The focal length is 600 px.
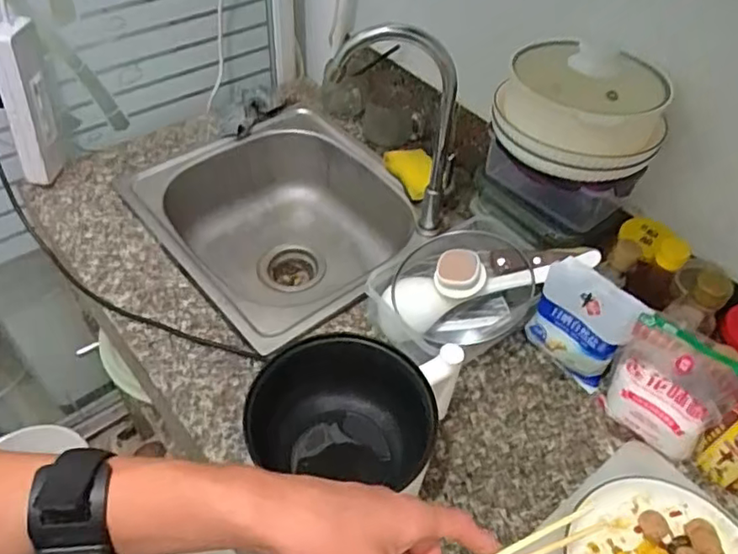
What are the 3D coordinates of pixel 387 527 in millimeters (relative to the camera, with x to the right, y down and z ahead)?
(10, 135, 324)

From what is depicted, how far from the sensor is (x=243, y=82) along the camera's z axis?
111.6 cm

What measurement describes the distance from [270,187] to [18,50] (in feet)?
1.38

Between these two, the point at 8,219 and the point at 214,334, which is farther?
the point at 8,219

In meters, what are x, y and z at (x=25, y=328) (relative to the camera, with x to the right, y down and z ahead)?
(-0.713, 0.107, 1.252)

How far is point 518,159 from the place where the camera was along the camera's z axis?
67.1cm

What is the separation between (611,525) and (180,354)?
0.50m

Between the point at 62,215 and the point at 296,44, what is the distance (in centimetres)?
53.3

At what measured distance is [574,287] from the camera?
0.67m

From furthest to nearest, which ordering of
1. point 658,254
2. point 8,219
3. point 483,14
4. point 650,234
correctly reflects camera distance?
point 483,14, point 8,219, point 650,234, point 658,254

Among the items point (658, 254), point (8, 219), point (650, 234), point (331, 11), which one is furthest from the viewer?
point (331, 11)

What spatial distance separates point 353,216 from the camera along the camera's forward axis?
105.1 centimetres

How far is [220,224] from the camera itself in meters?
1.06

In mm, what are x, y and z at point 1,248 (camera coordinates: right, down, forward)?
(-589, -45, 966)

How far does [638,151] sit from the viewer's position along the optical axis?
2.063ft

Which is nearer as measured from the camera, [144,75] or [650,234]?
[650,234]

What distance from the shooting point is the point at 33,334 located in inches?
49.45

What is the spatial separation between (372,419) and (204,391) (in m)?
0.20

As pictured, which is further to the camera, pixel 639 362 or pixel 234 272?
pixel 234 272

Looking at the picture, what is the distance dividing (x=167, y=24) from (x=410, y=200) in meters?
0.48

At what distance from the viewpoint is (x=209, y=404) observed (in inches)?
26.65

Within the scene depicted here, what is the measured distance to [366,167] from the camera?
982 mm

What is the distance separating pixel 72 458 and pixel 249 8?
926 millimetres
